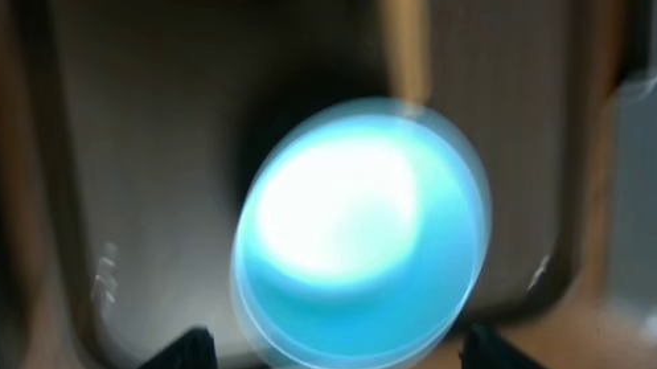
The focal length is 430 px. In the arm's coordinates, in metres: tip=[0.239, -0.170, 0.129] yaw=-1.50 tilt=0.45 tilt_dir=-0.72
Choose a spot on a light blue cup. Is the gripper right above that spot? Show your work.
Light blue cup: pixel (360, 249)
Where the gripper would land: (254, 236)
Offset right in the image ≈ 0.060 m
Offset up in the image ≈ -0.015 m
Image right, in the arm's axes = (cos(yaw), sin(yaw)) = (cos(-1.50), sin(-1.50)) = (0.071, -0.997)
Image up, in the arm's axes = (-sin(yaw), cos(yaw)) = (0.997, 0.071)
Move = offset right × image right + offset up × image up = 0.060 × (0.071, -0.997) + (-0.015) × (0.997, 0.071) = (-0.011, -0.061) m
Goal = tip + move = (0.239, -0.170) + (-0.011, -0.061) = (0.228, -0.231) m
Length of the move = √((-0.011)² + (-0.061)²) = 0.062 m
Lined up (within 0.02 m)? 0.062 ≥ 0.02, so no
